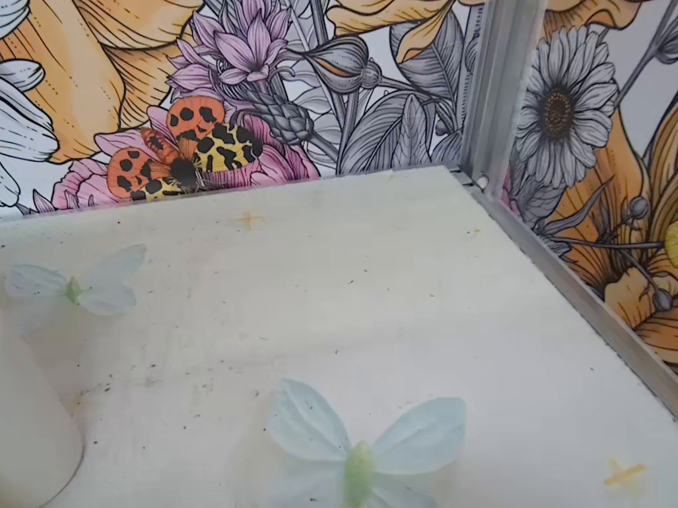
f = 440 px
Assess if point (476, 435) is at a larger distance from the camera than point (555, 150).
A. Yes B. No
B
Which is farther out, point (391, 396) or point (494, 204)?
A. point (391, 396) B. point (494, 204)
B
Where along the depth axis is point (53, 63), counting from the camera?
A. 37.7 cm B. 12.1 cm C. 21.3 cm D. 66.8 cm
A
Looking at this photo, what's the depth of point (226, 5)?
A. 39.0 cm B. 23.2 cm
A
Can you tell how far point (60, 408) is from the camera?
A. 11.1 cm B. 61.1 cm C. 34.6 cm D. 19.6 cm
D
